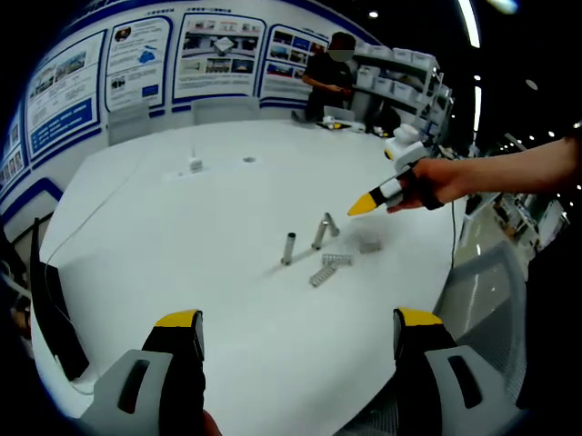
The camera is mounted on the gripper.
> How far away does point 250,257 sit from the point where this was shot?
~284mm.
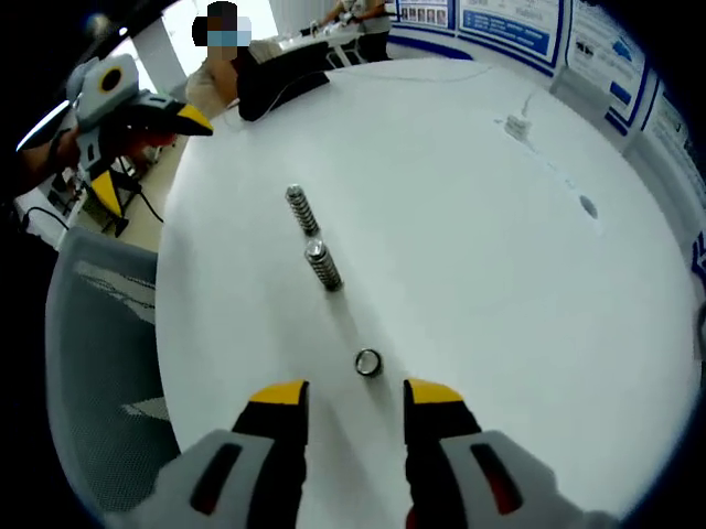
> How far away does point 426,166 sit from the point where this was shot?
~243mm.
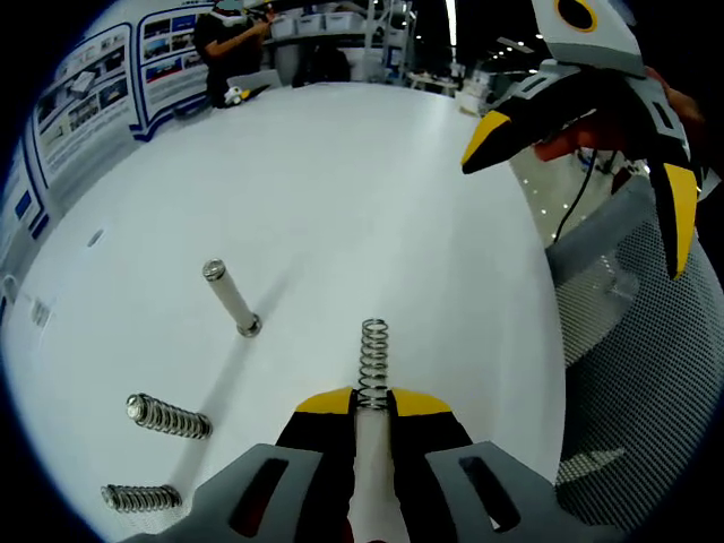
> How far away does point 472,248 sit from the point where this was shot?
~202mm.
